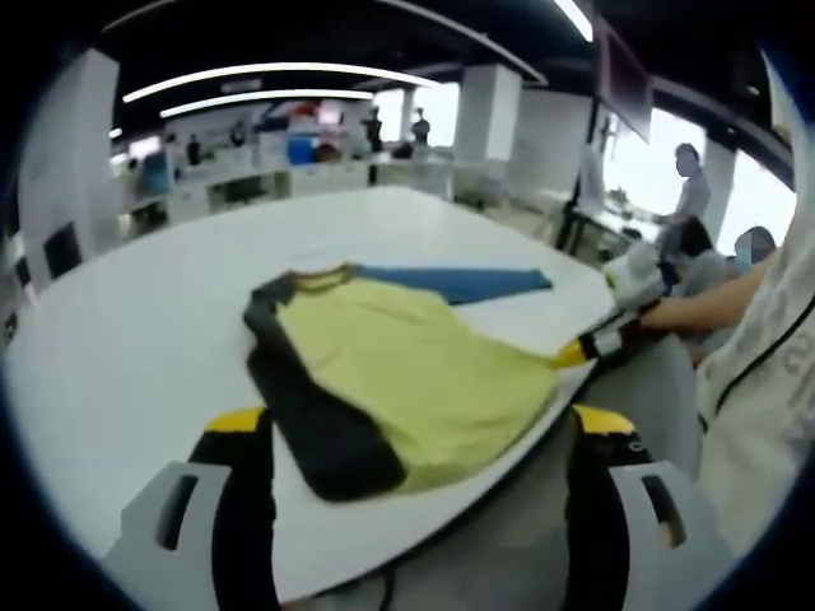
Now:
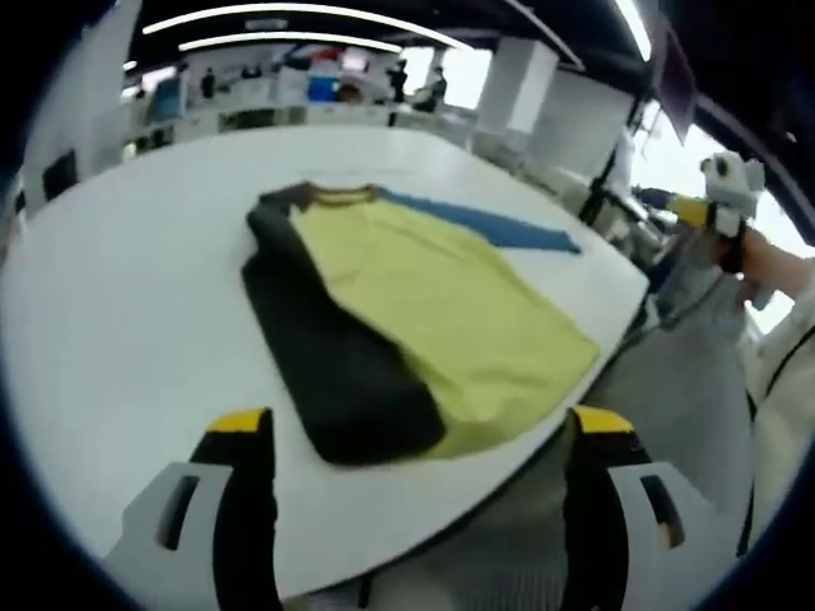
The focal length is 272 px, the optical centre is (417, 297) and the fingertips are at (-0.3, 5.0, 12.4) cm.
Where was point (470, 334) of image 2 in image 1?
[431, 395]
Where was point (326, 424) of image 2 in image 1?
[319, 471]
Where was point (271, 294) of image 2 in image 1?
[273, 376]
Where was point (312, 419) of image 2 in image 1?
[308, 469]
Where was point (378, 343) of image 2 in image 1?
[354, 413]
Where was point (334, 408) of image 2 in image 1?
[325, 460]
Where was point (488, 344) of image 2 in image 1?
[447, 401]
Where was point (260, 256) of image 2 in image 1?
[259, 348]
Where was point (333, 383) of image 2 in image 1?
[321, 444]
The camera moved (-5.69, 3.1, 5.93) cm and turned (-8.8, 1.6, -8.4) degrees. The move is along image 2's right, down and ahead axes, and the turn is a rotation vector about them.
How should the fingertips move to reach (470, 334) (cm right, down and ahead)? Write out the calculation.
Match in image 1: (431, 395)
Lens distortion: small
Without the rotation = (431, 395) rotated by (8.8, -1.6, 8.4) degrees = (412, 350)
Shift in x = 412 − 470 = -58 px
Pixels from centre = 412 − 417 = -5 px
Depth = (focal length × move right − pixels from centre × move ahead) / shift = (272 × (-5.69) − (-5) × 5.93) / (-58) = (-1547.68 − (-29.65)) / (-58) = -1518.03 / (-58) = 26.2 cm
Right of the camera = (x − centre x) × depth / focal length = (470 − 417) × 26.2 / 272 = 5.1 cm
Down from the camera = (y − centre y) × depth / focal length = (334 − 297) × 26.2 / 272 = 3.6 cm
From the fingertips = (right, down, depth) − fingertips = (5.1, 3.6, 26.2) − (-0.3, 5.0, 12.4) = (5.4, -1.4, 13.8) cm
If I closed now, would that point be between the fingertips? no
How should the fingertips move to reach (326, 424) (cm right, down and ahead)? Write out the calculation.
Match in image 1: (319, 471)
Lens distortion: too large to triangulate
Estimated depth ≈ 14.6 cm
Right of the camera ≈ -5.6 cm
Down from the camera ≈ 7.7 cm
From the fingertips = (right, down, depth) − fingertips = (-5.6, 7.7, 14.6) − (-0.3, 5.0, 12.4) = (-5.3, 2.7, 2.2) cm
If I closed now, would that point be between the fingertips? no
